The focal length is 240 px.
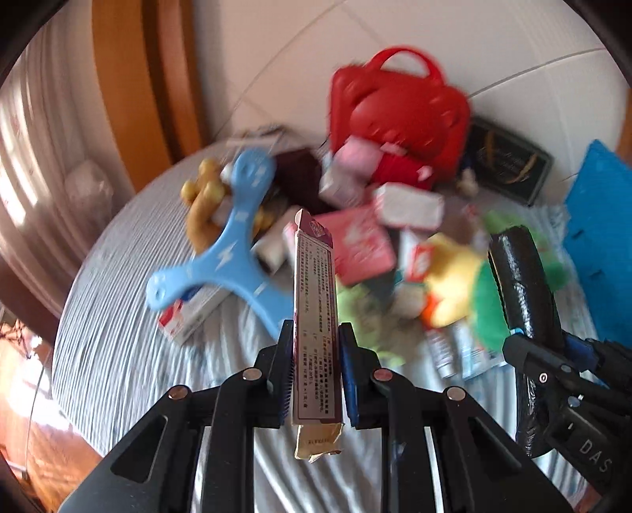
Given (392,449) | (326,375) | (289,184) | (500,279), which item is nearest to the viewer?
(392,449)

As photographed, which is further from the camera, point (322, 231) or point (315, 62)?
point (315, 62)

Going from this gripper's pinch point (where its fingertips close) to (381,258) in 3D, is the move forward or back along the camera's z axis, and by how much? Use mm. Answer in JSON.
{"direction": "forward", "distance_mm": 150}

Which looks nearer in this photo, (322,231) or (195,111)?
(322,231)

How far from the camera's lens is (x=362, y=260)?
0.904 ft

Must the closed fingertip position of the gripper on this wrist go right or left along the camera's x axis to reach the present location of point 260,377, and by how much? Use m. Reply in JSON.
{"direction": "left", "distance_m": 0.019}

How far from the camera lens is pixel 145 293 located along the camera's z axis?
0.302m

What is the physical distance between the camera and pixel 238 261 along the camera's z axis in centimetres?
27.7

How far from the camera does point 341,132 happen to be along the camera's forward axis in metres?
0.433

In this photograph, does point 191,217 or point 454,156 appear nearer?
point 191,217

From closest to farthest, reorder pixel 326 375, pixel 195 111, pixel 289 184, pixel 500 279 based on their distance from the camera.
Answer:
pixel 326 375 → pixel 500 279 → pixel 289 184 → pixel 195 111

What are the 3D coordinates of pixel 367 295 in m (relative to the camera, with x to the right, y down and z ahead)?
(0.055, 0.030, 0.249)

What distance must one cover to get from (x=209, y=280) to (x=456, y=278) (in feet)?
0.936

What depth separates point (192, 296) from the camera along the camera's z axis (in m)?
0.274

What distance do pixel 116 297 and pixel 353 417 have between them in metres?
0.403

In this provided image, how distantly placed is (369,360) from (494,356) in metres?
0.246

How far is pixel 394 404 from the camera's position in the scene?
64 millimetres

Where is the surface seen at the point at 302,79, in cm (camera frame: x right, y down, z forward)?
(-3.4, -53.0, 53.6)

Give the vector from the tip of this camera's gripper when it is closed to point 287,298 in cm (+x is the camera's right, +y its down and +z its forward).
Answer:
(-3.1, 0.0, 14.2)

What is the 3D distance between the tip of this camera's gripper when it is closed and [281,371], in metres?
0.051

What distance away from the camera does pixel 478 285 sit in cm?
21.5

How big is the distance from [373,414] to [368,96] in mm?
469

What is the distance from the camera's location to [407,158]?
1.234 feet

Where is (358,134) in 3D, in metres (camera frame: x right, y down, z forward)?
(0.084, -0.257, 0.416)

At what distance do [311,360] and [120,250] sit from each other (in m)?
0.465

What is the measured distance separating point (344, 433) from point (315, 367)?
0.167 m

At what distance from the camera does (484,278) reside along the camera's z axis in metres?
0.211
